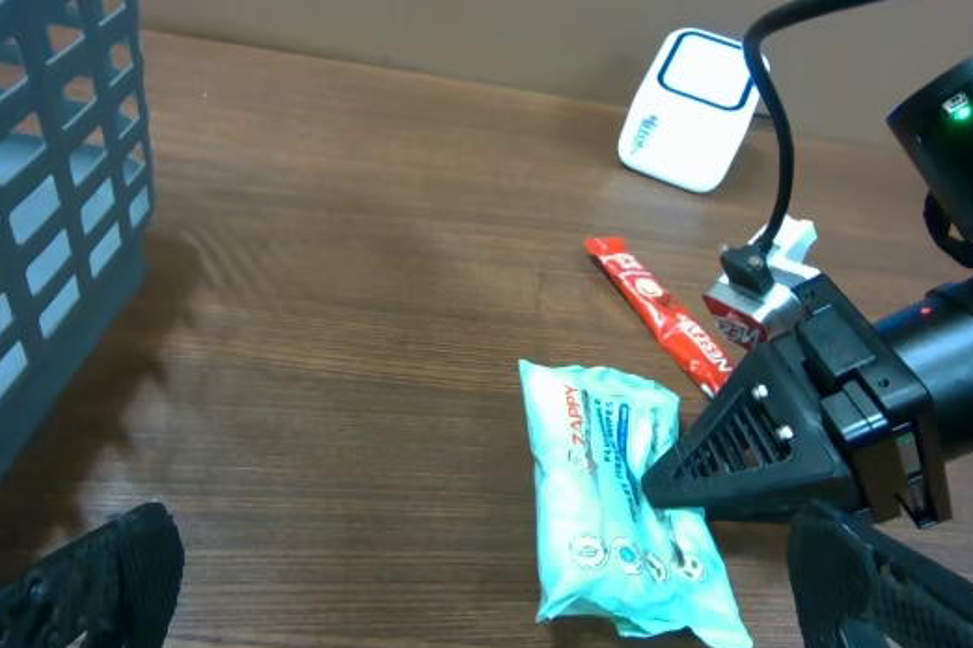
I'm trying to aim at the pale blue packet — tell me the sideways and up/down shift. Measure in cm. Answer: right 5.0 cm, down 10.1 cm
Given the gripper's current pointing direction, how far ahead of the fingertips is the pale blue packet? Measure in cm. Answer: approx. 8.3 cm
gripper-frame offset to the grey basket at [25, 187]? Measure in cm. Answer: left 14.9 cm, up 2.7 cm, forward 12.0 cm
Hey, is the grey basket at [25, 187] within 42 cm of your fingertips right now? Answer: yes
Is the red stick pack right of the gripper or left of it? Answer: right
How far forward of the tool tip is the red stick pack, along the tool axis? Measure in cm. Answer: approx. 24.3 cm
